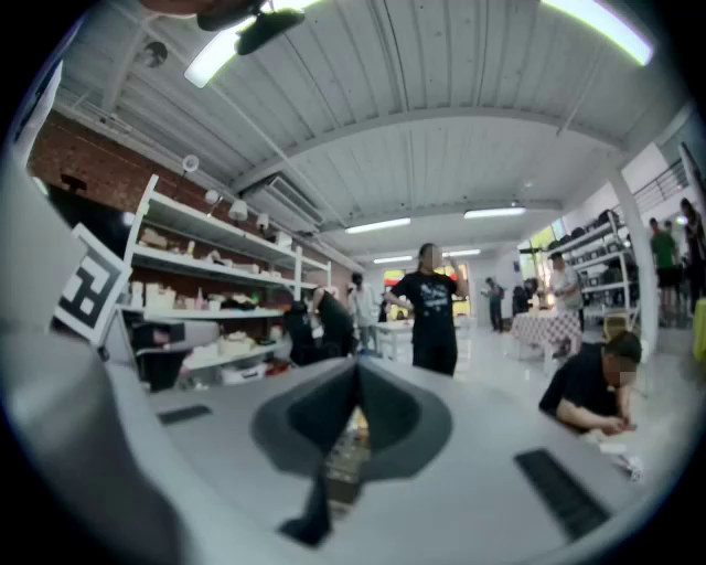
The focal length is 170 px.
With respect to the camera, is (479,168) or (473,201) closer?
(479,168)

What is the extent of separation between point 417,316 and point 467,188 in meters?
2.512

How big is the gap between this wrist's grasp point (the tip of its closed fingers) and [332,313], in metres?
1.692

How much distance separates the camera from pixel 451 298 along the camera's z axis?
1211 mm

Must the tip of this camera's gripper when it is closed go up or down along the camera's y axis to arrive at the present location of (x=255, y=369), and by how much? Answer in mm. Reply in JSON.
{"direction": "down", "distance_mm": 849}

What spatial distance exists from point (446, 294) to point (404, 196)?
2160 millimetres

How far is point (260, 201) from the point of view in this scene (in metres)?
2.100

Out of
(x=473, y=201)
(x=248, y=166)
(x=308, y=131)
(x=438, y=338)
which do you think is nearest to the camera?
(x=438, y=338)

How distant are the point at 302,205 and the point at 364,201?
3.605 feet

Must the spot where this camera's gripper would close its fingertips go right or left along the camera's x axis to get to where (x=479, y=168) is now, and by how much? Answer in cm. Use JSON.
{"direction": "right", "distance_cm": 177.8}

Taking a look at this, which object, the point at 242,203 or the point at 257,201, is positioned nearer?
the point at 242,203

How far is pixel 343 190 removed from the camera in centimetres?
251.8

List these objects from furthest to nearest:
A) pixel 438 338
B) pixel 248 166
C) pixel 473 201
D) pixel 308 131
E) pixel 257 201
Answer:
pixel 473 201 > pixel 257 201 > pixel 248 166 > pixel 308 131 > pixel 438 338

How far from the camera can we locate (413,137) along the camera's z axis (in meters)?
1.524

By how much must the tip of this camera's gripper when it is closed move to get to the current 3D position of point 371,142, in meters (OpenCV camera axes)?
(0.161, -1.638, 1.530)

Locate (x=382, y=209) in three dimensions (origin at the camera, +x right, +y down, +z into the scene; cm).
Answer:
(47.3, -133.5, 309.3)

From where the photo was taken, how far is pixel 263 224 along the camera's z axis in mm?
1891

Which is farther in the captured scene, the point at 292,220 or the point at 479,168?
the point at 292,220

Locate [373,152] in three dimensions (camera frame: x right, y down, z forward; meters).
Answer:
(0.191, -1.557, 1.784)

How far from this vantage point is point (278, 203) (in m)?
2.211

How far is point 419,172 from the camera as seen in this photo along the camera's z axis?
2.100 meters

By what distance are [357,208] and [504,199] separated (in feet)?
9.597

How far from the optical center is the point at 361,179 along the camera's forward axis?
2.279 m

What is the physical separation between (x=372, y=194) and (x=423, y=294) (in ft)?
6.970

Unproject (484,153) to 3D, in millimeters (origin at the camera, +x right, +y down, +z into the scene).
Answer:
(1677, -1632, 1558)

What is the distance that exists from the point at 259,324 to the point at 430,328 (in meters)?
2.424

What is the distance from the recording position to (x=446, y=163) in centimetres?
187.0
